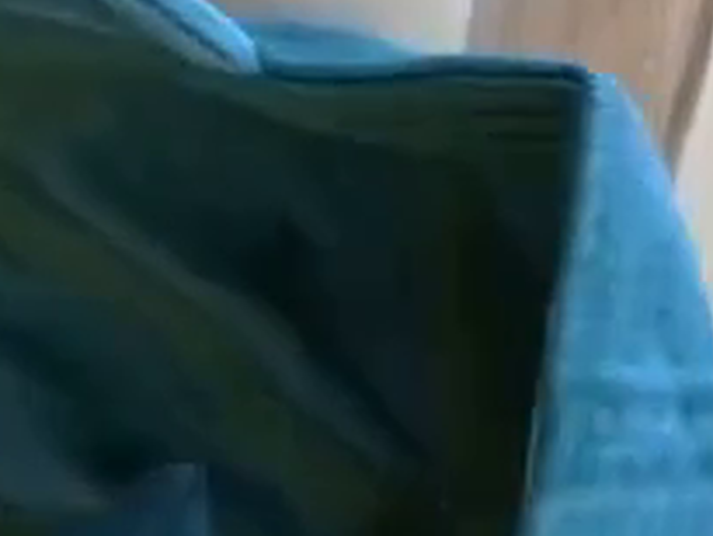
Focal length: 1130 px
Depth to point (704,134), please. Answer: 8.6 inches
Quick check: how far is point (353,478) from point (8,29)? Answer: 4.1 inches
Point (241,26) — depth? Answer: 8.3 inches
